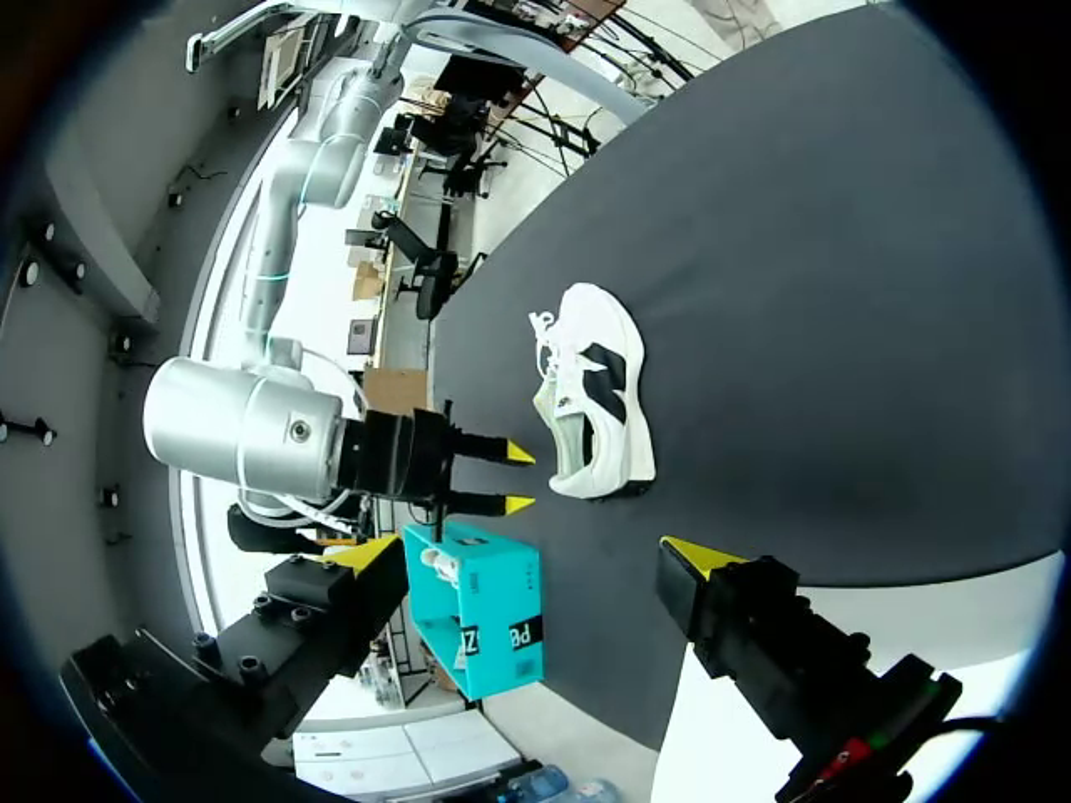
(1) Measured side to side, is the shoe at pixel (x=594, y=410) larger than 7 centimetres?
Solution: Yep.
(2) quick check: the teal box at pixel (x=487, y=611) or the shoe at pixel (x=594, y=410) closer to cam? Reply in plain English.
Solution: the shoe
